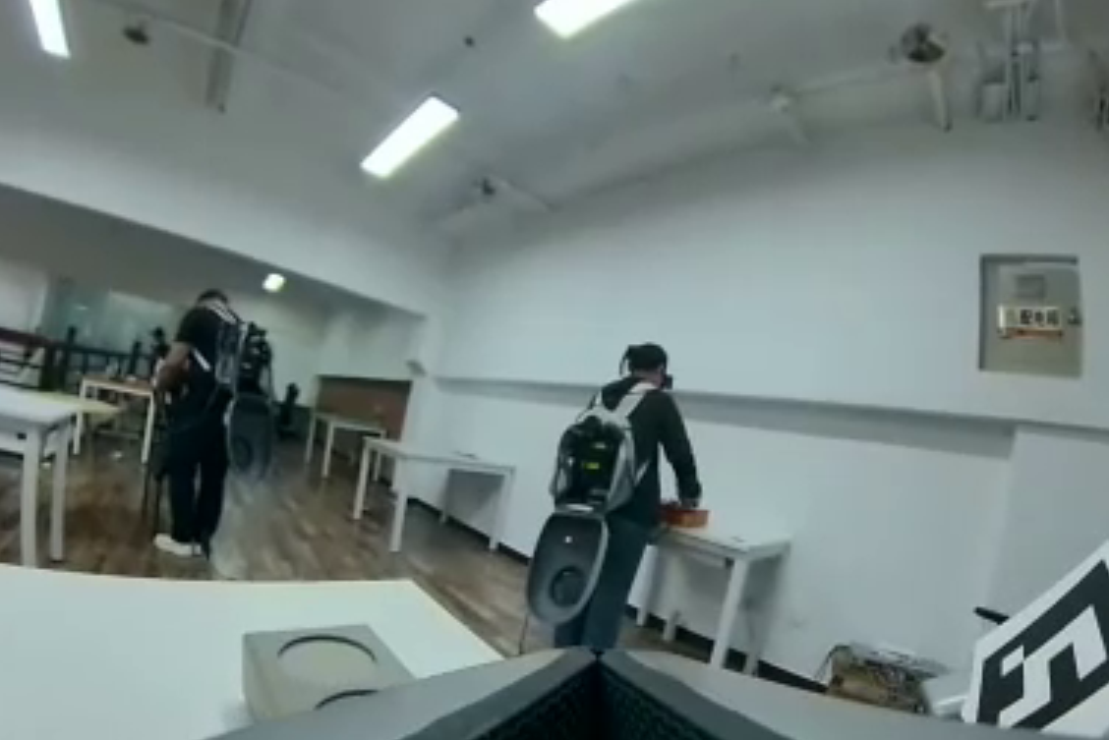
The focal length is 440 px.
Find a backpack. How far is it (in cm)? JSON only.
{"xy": [594, 479], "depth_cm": 166.8}
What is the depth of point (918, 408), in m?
1.718
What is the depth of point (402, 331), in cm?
484.6
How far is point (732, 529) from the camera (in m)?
2.298
